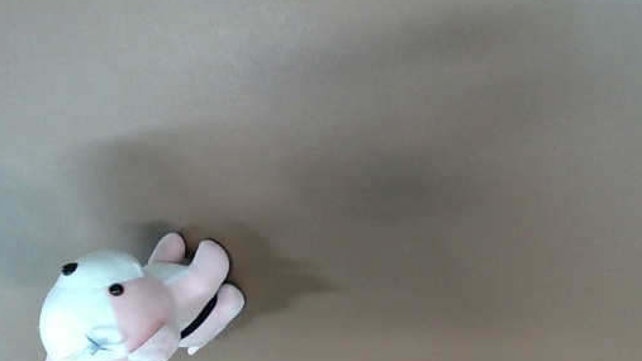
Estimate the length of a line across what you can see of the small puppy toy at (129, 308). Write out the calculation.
True size ≈ 17.5 cm
Edge pixels: (40, 331), (230, 283)
Size in the image = √((230 - 40)² + (331 - 283)²) = 196 px
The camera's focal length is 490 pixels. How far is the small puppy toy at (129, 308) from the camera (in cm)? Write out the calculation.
Distance = focal length × true size / size in the image = 490 × 17.5 / 196 = 43.8 cm
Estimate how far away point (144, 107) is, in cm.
48.2
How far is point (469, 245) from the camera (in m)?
0.425
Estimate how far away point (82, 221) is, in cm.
58.8
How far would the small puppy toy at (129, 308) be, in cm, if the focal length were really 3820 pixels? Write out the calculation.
Distance = focal length × true size / size in the image = 3820 × 17.5 / 196 = 341.1 cm
